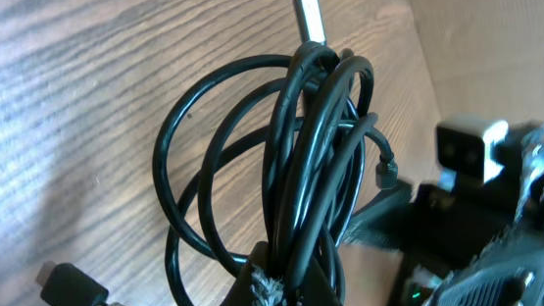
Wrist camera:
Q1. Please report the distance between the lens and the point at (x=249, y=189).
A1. That's 28.8 cm.

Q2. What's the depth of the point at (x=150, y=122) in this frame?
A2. Roughly 22.5 cm.

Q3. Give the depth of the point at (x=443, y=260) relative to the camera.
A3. Somewhere near 24.5 cm.

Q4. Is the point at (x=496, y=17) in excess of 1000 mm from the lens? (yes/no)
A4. No

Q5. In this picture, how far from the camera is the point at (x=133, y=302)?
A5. Looks like 20.4 cm.

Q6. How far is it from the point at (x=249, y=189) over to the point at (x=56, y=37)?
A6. My estimate is 17.5 cm.

